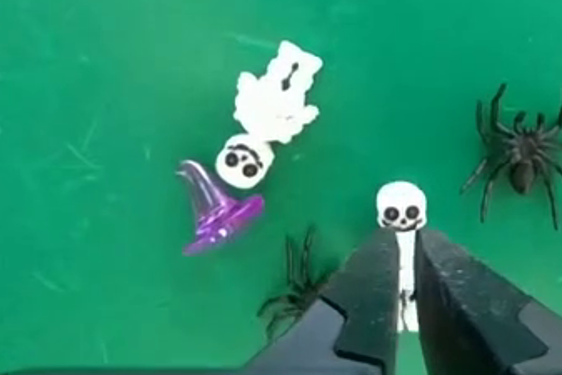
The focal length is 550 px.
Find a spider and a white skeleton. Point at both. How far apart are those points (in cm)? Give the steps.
Spider: pixel (526, 150), depth: about 13.0 cm
White skeleton: pixel (274, 114), depth: about 12.9 cm
Offset across the image: about 6.1 cm
Depth offset = 13.0 - 12.9 = 0.1 cm
Total distance = sqrt(offset across the image^2 + depth offset^2) = sqrt(6.1^2 + 0.1^2) = 6.1 cm
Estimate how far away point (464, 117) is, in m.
0.131
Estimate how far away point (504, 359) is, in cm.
6.1
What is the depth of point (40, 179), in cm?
14.2
